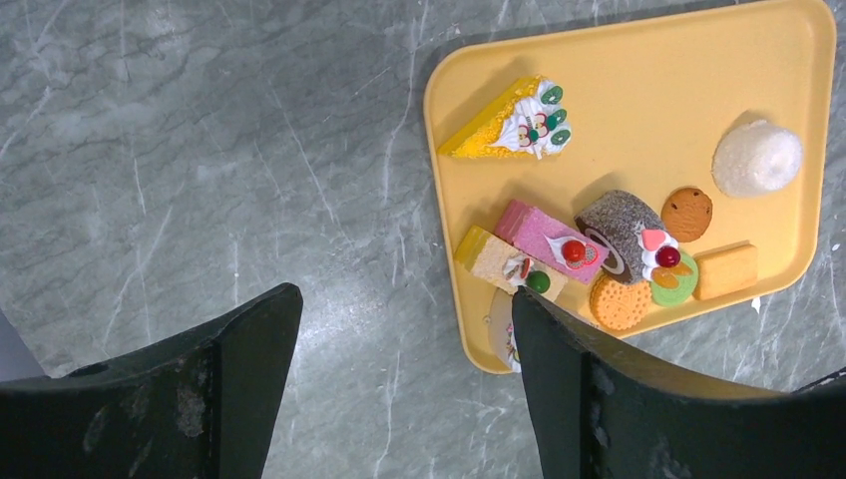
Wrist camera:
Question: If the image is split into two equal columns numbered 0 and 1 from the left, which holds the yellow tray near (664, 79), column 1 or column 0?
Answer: Column 1.

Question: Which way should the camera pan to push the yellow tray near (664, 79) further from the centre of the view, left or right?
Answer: Left.

